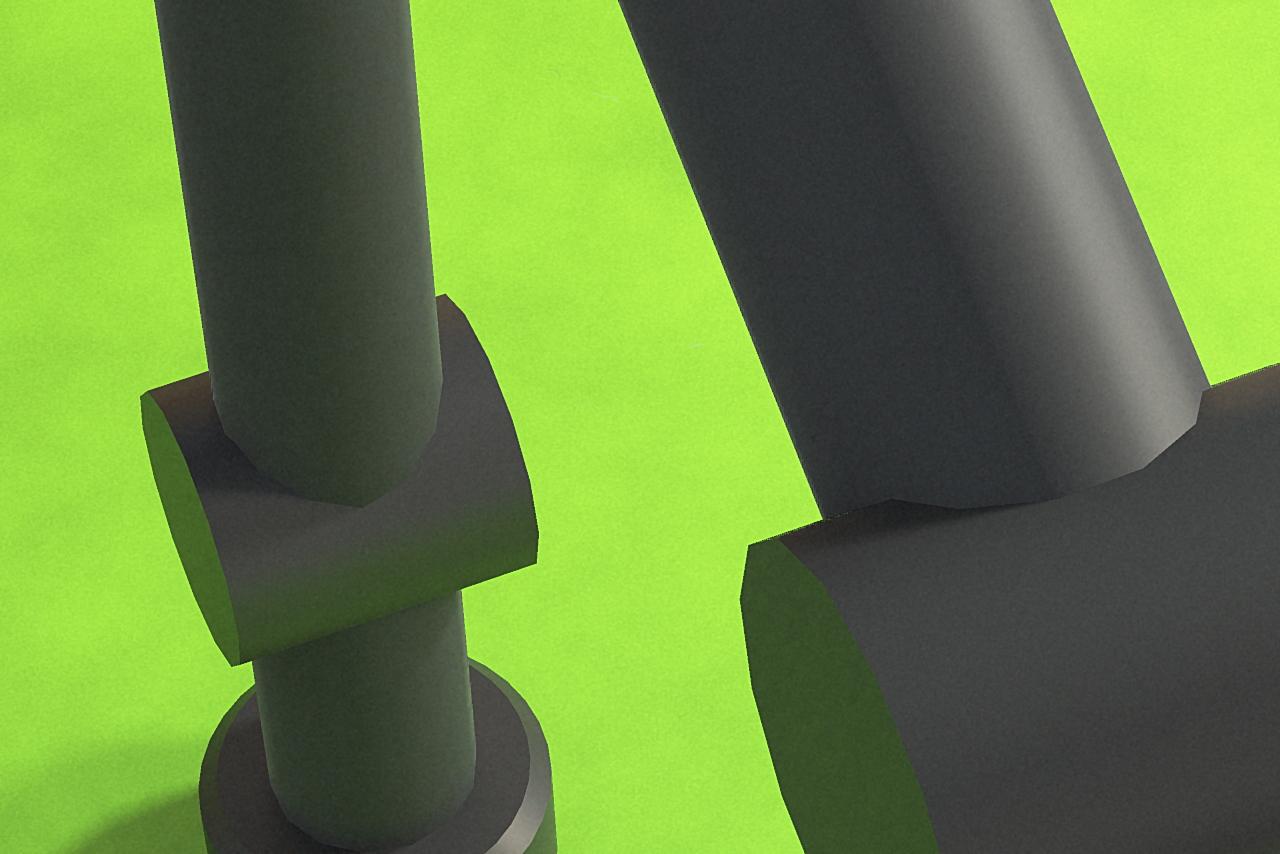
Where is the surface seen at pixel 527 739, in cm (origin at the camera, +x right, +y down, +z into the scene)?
(-2.2, 6.2, 92.6)

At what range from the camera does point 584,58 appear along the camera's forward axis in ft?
3.598

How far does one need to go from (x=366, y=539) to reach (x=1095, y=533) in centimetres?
39.9

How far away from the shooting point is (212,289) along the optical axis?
796 millimetres

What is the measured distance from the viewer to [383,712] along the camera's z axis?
2.877ft

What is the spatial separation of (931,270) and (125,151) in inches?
25.53

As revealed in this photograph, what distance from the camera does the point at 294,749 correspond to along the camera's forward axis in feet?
2.927

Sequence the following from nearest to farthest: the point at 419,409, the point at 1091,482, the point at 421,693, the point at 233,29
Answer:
the point at 1091,482 → the point at 233,29 → the point at 419,409 → the point at 421,693

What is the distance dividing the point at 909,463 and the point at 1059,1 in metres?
0.665

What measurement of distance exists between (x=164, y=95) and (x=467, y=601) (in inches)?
6.64

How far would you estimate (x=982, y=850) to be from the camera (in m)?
0.432

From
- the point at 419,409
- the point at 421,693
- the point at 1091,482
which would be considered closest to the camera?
the point at 1091,482

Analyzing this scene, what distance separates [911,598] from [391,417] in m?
0.385

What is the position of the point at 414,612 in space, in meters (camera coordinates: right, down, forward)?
(-0.041, 0.034, 0.860)

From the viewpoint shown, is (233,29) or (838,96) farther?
(233,29)

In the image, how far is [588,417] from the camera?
3.365 feet

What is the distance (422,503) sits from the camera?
83.3 centimetres

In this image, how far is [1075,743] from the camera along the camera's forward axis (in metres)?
0.434

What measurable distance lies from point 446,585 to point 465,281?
8.38 inches

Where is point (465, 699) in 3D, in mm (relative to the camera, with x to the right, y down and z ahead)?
(-33, 52, 898)

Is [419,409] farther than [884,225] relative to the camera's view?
Yes

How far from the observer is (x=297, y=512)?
32.56 inches
